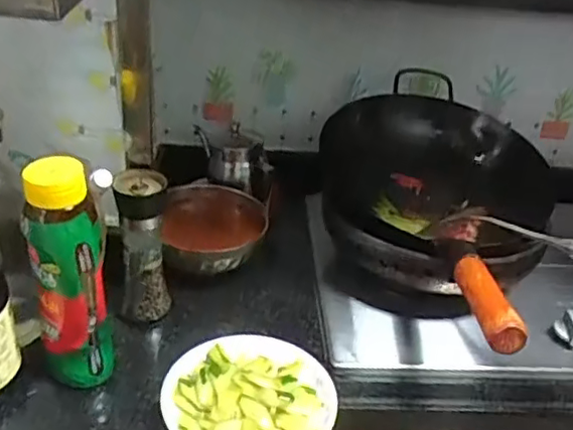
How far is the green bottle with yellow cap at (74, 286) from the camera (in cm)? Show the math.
Endpoints: (50, 155), (91, 387)
Real size ≈ 23.5 cm
Apparent size = √((91 - 50)² + (387 - 155)²) = 236 px
Focal length ≈ 630 px
Distance from the camera = focal length · real size / apparent size = 630 · 23.5 / 236 = 62.7 cm
